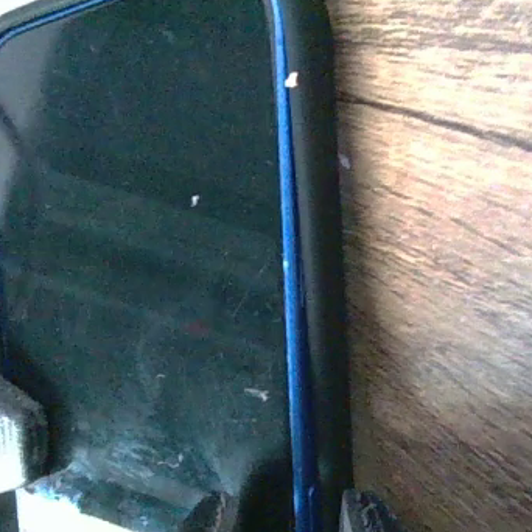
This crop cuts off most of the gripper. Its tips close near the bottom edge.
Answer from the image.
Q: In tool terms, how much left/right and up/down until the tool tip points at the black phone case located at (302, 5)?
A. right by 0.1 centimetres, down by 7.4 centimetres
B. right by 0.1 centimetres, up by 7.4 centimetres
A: B. right by 0.1 centimetres, up by 7.4 centimetres
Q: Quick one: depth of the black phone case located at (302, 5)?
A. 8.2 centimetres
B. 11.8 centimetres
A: A. 8.2 centimetres
